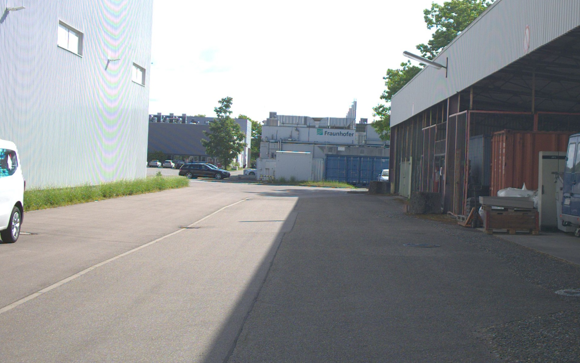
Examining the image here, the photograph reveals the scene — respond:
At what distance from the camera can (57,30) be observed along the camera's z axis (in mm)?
38150

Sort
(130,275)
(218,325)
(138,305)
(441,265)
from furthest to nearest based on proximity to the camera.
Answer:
1. (441,265)
2. (130,275)
3. (138,305)
4. (218,325)

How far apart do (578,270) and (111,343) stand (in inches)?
356

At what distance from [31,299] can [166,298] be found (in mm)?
1523

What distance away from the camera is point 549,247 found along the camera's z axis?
20.6 m

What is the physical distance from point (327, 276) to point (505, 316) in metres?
4.00

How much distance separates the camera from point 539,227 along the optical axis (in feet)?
78.9

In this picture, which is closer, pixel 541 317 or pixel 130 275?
pixel 541 317

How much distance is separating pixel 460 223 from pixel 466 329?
18910mm

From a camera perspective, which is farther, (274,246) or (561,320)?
(274,246)

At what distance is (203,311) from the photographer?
429 inches

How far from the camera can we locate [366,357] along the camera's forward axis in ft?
27.5

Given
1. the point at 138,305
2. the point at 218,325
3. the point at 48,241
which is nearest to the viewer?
the point at 218,325

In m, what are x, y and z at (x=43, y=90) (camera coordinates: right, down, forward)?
(-8.67, -3.18, 36.58)

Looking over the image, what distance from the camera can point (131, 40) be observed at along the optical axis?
5221 centimetres

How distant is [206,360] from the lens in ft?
26.9

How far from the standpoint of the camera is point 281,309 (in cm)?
1127

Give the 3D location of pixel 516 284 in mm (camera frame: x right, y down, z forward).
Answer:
(3065, 1376, 14076)

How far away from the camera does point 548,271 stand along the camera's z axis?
1578cm

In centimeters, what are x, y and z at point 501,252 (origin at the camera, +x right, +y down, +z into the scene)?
(388, 130, 1911)

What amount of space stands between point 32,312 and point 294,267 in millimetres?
5545

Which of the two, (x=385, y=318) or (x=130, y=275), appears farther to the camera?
(x=130, y=275)

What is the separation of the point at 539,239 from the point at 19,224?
432 inches
